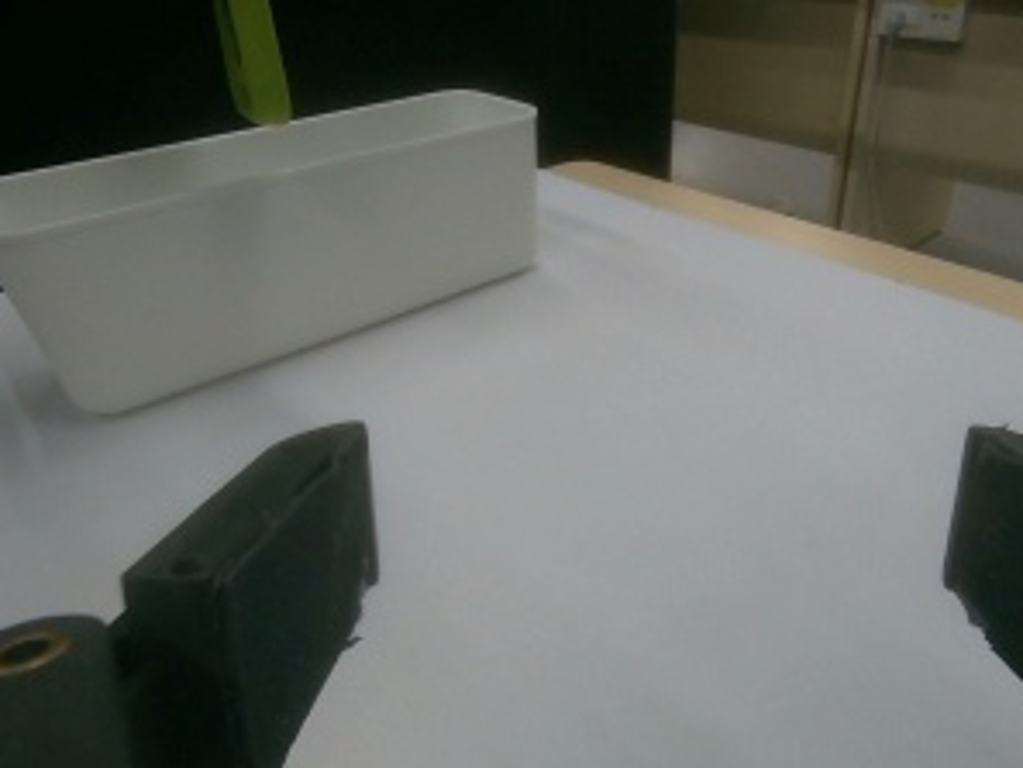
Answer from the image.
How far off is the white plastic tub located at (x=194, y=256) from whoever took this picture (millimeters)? The camera is 337 mm from the white plastic tub located at (x=194, y=256).
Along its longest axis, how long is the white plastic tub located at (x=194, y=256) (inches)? close to 9.9 in
